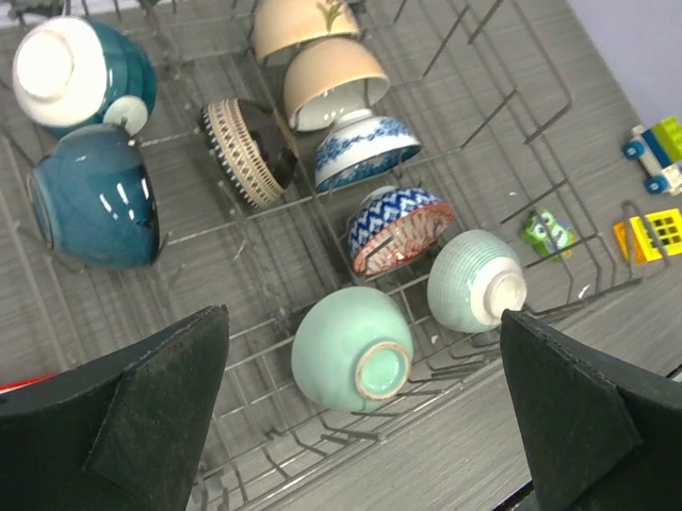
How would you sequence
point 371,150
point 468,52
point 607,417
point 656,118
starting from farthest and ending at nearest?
1. point 656,118
2. point 468,52
3. point 371,150
4. point 607,417

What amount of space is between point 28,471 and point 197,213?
46.4 cm

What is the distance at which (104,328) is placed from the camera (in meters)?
0.456

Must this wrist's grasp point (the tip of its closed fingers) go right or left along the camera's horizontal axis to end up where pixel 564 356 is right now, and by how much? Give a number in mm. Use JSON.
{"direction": "right", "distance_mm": 41}

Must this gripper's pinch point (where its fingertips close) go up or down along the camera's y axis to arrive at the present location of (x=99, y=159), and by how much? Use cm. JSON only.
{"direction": "up", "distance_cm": 8.9}

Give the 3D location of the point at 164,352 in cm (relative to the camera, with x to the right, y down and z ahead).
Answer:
(-3.9, 2.2, 10.4)

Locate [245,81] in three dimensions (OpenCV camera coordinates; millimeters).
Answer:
(-115, -212, 568)

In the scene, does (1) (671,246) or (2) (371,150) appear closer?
(2) (371,150)

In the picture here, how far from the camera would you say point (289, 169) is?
0.451m

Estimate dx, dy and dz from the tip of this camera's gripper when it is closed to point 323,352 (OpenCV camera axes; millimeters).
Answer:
(-22, 64, 242)

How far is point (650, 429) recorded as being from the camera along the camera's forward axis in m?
0.066

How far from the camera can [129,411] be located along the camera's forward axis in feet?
0.294

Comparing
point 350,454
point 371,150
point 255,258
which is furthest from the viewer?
point 255,258

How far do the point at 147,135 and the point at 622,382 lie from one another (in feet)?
1.758

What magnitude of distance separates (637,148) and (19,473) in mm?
811

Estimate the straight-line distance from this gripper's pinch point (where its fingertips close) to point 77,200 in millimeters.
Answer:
282

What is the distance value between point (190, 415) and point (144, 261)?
29.4cm

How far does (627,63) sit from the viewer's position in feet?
2.399

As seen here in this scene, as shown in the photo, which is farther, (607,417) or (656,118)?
(656,118)

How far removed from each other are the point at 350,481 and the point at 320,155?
329mm

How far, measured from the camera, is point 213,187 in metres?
0.521

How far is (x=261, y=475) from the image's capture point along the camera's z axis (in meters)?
0.453

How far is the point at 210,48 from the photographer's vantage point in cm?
57.0

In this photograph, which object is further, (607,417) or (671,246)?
(671,246)

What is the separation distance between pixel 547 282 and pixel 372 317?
30.9 centimetres

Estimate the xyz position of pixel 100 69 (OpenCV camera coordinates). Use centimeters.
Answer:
(-19.7, -15.3, 39.0)

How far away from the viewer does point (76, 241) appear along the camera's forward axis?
356 mm
